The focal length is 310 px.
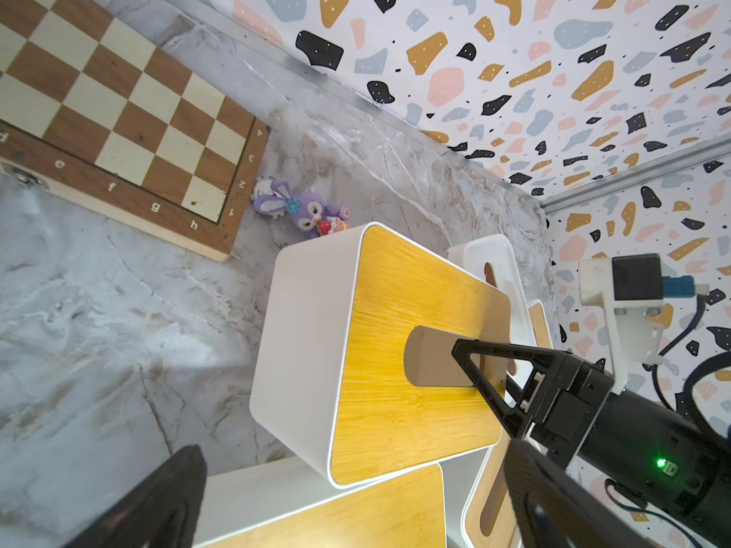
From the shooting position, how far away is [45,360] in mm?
182

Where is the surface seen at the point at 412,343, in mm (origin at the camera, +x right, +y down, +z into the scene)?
(30, 42, 196)

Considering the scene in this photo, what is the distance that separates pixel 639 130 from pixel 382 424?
67.2cm

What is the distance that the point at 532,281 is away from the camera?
25.60 inches

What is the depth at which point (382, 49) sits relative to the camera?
375 millimetres

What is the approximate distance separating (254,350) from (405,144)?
33.7 centimetres

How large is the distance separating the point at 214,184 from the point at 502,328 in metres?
0.273

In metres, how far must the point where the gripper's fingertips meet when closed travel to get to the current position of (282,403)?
0.102

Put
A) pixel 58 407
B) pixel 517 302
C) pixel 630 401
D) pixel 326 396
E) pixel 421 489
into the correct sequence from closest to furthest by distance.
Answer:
pixel 326 396, pixel 58 407, pixel 630 401, pixel 421 489, pixel 517 302

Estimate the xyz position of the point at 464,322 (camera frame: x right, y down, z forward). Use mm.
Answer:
(78, 36, 243)

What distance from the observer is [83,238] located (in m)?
0.204

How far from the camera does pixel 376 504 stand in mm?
206

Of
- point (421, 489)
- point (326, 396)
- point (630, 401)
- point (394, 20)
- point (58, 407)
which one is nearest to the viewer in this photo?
point (326, 396)

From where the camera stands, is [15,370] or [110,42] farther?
[110,42]

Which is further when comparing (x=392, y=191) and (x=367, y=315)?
(x=392, y=191)

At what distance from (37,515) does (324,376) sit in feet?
0.616

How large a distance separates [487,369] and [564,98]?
1.380 feet

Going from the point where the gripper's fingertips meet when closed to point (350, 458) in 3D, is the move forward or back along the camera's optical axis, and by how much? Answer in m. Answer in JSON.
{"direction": "forward", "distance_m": 0.062}

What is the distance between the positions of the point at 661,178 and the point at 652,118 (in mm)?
201

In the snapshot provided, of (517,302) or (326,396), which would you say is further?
(517,302)

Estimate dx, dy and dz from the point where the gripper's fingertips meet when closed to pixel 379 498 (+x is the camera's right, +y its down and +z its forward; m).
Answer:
(0.012, 0.092, 0.115)

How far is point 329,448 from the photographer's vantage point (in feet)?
0.482

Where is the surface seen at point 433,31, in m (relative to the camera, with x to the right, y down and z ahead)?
(0.076, -0.255, 0.358)

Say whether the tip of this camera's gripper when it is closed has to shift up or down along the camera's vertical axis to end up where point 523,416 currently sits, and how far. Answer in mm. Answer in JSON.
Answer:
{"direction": "down", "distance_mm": 38}

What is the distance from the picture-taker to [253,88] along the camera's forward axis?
0.308 m

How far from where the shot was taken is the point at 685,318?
1.995ft

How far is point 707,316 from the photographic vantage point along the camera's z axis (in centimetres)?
58.6
